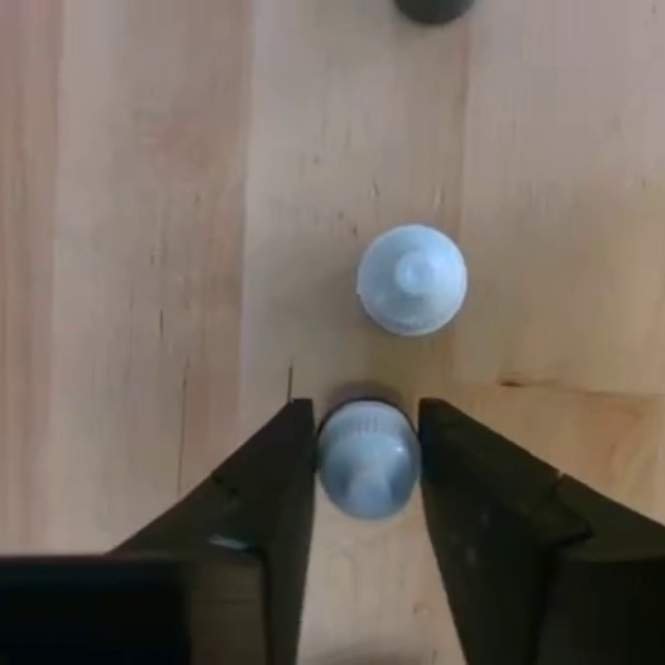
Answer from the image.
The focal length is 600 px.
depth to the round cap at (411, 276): 87 mm
